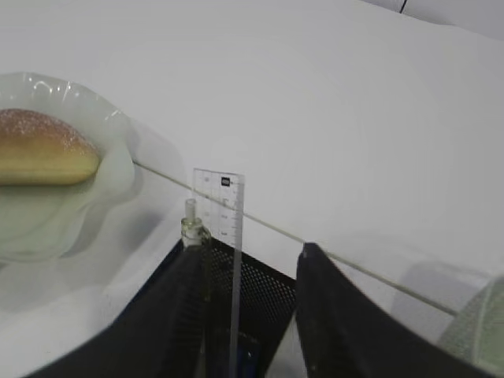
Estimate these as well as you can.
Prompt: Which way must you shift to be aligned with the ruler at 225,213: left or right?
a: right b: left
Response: b: left

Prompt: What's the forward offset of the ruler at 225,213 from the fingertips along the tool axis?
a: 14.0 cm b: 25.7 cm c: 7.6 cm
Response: c: 7.6 cm

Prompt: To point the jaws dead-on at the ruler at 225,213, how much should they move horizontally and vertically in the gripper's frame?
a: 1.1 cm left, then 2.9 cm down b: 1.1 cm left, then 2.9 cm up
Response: a: 1.1 cm left, then 2.9 cm down

